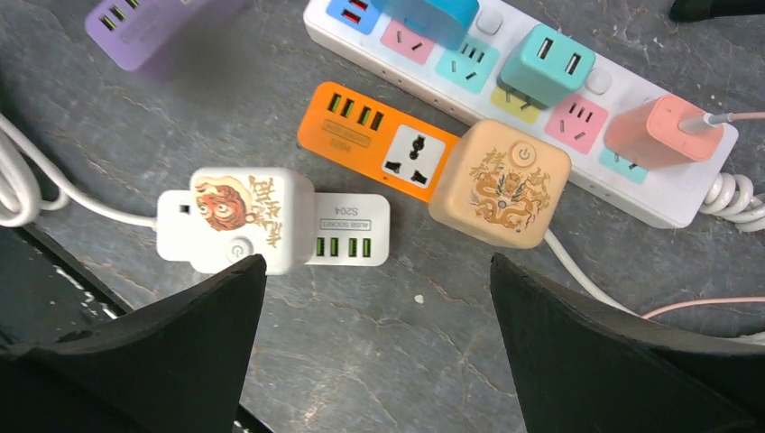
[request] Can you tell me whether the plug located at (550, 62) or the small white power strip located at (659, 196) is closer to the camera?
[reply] plug
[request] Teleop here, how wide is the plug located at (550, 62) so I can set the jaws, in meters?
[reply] 0.04
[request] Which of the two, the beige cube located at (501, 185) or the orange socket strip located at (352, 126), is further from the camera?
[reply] orange socket strip
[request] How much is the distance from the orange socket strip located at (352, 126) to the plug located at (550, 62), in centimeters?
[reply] 13
